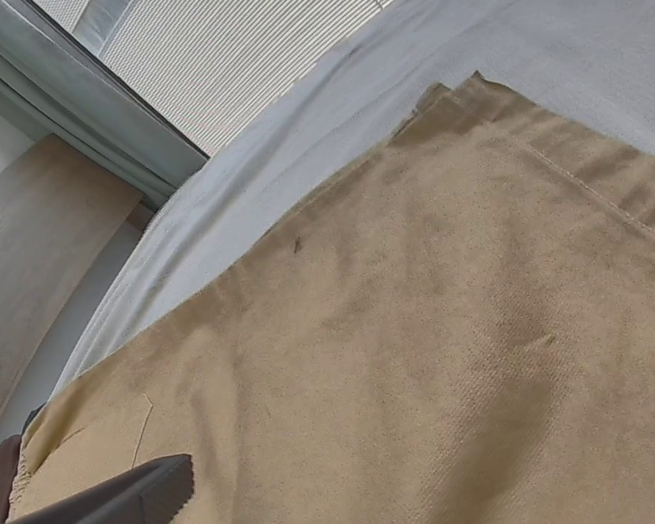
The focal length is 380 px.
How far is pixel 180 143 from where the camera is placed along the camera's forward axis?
3.764 ft

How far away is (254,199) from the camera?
391 millimetres

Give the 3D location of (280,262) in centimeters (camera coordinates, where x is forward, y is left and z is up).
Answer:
(20.4, 2.5, 0.0)

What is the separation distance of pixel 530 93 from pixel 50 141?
1404mm

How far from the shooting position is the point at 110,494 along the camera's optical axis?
6.5 cm

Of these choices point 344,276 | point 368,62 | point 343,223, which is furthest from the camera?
point 368,62

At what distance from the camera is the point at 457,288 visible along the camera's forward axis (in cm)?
10.5

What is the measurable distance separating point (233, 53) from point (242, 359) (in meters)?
1.09

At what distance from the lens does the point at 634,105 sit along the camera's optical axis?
0.344ft

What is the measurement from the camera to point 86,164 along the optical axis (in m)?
1.14

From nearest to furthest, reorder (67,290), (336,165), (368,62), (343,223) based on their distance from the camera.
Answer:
(343,223) → (336,165) → (368,62) → (67,290)

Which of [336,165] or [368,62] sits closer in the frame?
[336,165]

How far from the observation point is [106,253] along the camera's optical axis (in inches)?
42.68

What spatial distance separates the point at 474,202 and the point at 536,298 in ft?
0.16

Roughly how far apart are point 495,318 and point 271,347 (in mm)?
96

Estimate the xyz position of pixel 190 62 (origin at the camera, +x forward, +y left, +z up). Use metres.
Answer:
(1.043, 0.419, 0.595)

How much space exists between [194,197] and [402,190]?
70.4cm

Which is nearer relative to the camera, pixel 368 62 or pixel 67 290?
pixel 368 62

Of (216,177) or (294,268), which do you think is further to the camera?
(216,177)

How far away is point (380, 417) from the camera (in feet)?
0.31

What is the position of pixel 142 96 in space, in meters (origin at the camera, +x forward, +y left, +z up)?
(1.122, 0.603, 0.530)

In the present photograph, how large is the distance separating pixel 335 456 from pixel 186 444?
8.9 centimetres

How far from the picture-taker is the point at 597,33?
5.68 inches
